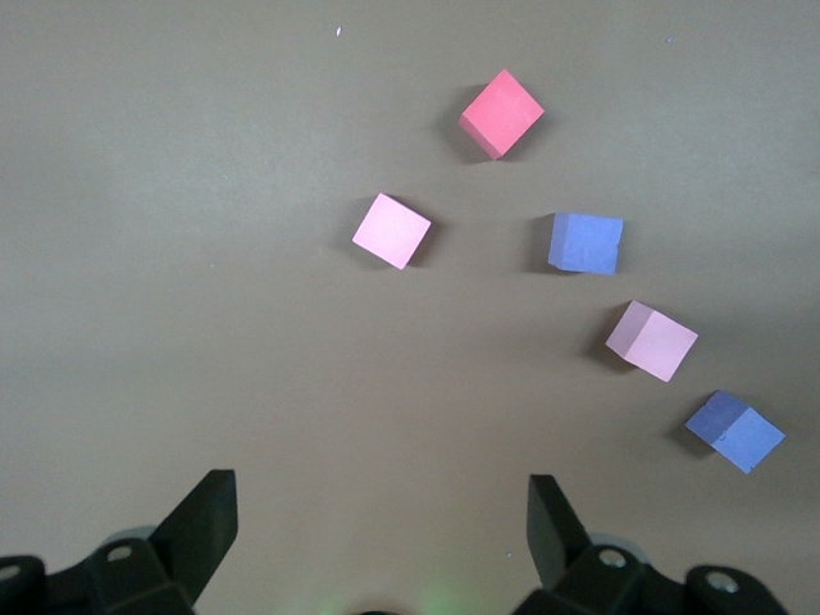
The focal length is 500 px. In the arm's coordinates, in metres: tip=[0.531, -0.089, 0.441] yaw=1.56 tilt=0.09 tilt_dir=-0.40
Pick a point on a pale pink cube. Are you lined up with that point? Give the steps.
Pale pink cube: at (391, 231)
Going straight down, the gripper lands at: (418, 301)
Gap right in the picture ≈ -0.025 m
Gap up in the picture ≈ 0.085 m
Picture right, in the arm's axes = (cos(yaw), sin(yaw)) = (cos(1.56), sin(1.56)) = (0.011, 1.000)
Picture up, in the arm's axes = (-sin(yaw), cos(yaw)) = (-1.000, 0.011)
Move = gap right × picture right + gap up × picture up = -0.025 × (0.011, 1.000) + 0.085 × (-1.000, 0.011) = (-0.085, -0.024) m
Goal = tip + move = (0.531, -0.089) + (-0.085, -0.024) = (0.446, -0.113) m
Distance to move = √((-0.085)² + (-0.024)²) = 0.088 m
Lined up (within 0.02 m)? 0.088 ≥ 0.02, so no
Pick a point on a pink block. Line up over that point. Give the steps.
Pink block: at (502, 114)
Going straight down, the gripper lands at: (418, 301)
Gap right in the picture ≈ 0.092 m
Gap up in the picture ≈ 0.200 m
Picture right, in the arm's axes = (cos(yaw), sin(yaw)) = (cos(1.56), sin(1.56)) = (0.011, 1.000)
Picture up, in the arm's axes = (-sin(yaw), cos(yaw)) = (-1.000, 0.011)
Move = gap right × picture right + gap up × picture up = 0.092 × (0.011, 1.000) + 0.200 × (-1.000, 0.011) = (-0.199, 0.094) m
Goal = tip + move = (0.531, -0.089) + (-0.199, 0.094) = (0.332, 0.005) m
Distance to move = √((-0.199)² + 0.094²) = 0.220 m
Lined up before the move (within 0.02 m)? 0.220 ≥ 0.02, so no
